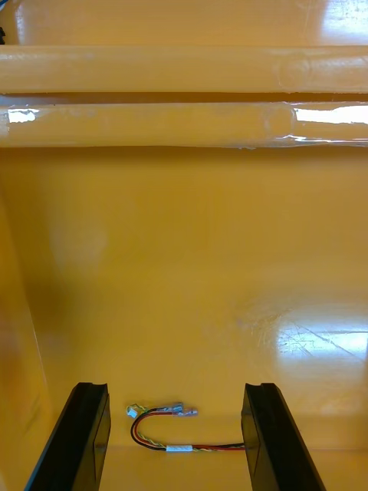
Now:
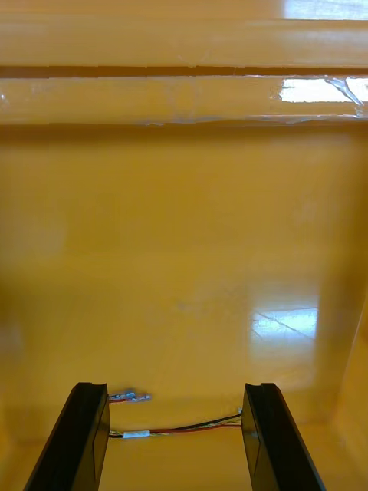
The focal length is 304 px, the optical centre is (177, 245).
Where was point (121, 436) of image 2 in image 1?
[164, 449]
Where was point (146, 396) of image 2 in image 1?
[192, 411]
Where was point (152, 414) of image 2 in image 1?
[196, 429]
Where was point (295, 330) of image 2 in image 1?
[350, 352]
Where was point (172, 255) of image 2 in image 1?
[233, 272]
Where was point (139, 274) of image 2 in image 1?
[198, 289]
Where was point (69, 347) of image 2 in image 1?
[122, 358]
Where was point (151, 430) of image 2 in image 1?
[194, 446]
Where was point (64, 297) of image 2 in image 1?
[123, 308]
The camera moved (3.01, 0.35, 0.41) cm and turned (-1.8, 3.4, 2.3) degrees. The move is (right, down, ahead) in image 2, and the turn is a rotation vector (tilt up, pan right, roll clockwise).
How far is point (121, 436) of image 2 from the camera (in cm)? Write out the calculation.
Same point in image 1: (164, 449)
Lens distortion: small
Without the rotation = (164, 449) rotated by (1.8, -3.4, -2.3) degrees = (154, 437)
Disparity in x = 154 - 121 = 33 px
Pixels from centre = 154 - 177 = -23 px
Depth = (focal length × move right - pixels from centre × move ahead) / disparity = (304 × 3.01 - (-23) × 0.41) / 33 = (915.04 - (-9.43)) / 33 = 924.47 / 33 = 28.0 cm
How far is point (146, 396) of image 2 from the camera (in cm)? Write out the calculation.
Same point in image 1: (192, 411)
Lens distortion: small
Without the rotation = (192, 411) rotated by (1.8, -3.4, -2.3) degrees = (180, 398)
Disparity in x = 180 - 146 = 34 px
Pixels from centre = 180 - 177 = 3 px
Depth = (focal length × move right - pixels from centre × move ahead) / disparity = (304 × 3.01 - 3 × 0.41) / 34 = (915.04 - 1.23) / 34 = 913.81 / 34 = 26.9 cm
